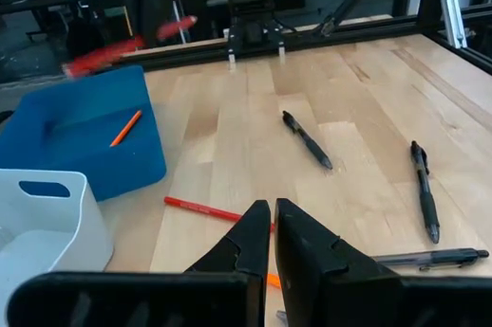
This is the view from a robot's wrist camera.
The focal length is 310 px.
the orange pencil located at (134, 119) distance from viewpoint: 481 mm
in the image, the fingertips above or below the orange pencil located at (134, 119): Below
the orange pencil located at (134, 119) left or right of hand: Left
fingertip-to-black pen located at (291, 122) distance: 320 mm
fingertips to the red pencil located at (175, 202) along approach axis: 197 mm
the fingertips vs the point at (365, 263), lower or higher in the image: Higher
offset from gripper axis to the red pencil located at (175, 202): 85 mm left / 100 mm down
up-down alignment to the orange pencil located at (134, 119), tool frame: 50 mm down
